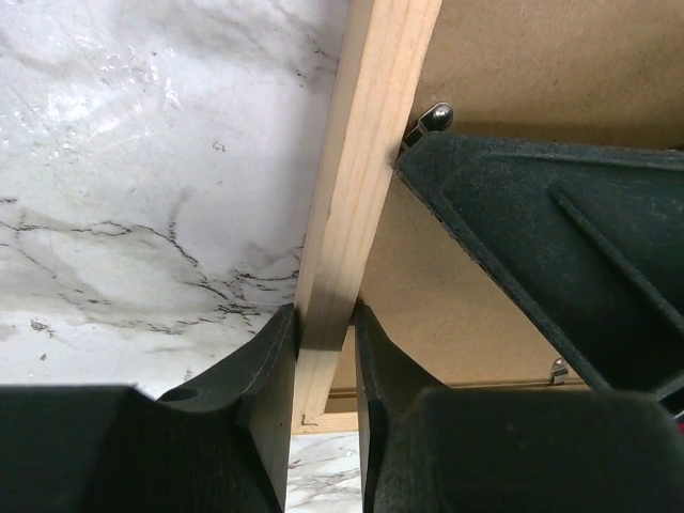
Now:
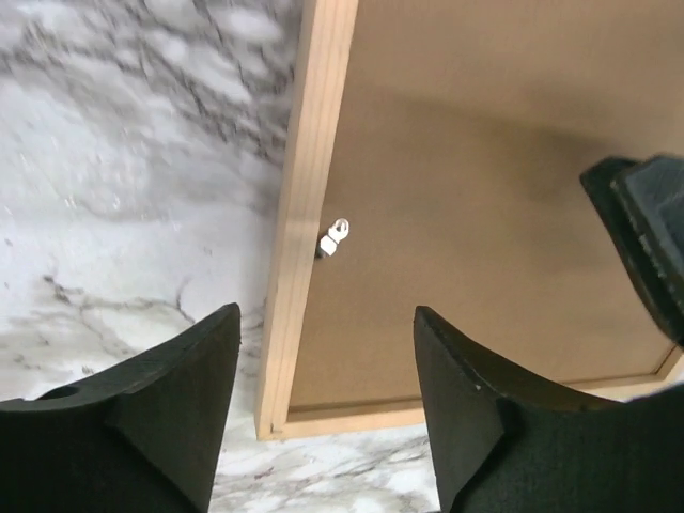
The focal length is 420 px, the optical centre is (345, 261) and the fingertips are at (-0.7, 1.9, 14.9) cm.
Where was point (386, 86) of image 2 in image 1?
out of view
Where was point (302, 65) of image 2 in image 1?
out of view
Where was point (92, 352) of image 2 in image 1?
[42, 299]
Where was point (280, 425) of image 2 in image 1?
[314, 417]
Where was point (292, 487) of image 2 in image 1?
[321, 482]
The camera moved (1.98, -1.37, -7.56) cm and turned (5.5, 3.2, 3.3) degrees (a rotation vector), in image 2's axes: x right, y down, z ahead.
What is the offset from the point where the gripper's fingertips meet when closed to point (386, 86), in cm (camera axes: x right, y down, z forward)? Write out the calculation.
Match in image 1: out of view, so can't triangulate
Depth by eye ≈ 17.0 cm
Right of the camera = (x - centre x) × depth / focal length = (386 - 345) × 17.0 / 420 = 1.7 cm
Down from the camera = (y - centre y) × depth / focal length = (86 - 261) × 17.0 / 420 = -7.1 cm
From the fingertips = (right, down, depth) - fingertips = (1.7, -7.1, 17.0) - (-0.7, 1.9, 14.9) = (2.4, -9.0, 2.1) cm
Would closing now pinch that exact spot? no
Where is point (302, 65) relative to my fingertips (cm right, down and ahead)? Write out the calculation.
Match in image 1: out of view, so can't triangulate
Depth by eye ≈ 15.4 cm
Right of the camera = (x - centre x) × depth / focal length = (302 - 345) × 15.4 / 420 = -1.6 cm
Down from the camera = (y - centre y) × depth / focal length = (65 - 261) × 15.4 / 420 = -7.2 cm
From the fingertips = (right, down, depth) - fingertips = (-1.6, -7.2, 15.4) - (-0.7, 1.9, 14.9) = (-0.9, -9.1, 0.5) cm
Would closing now pinch that exact spot? no
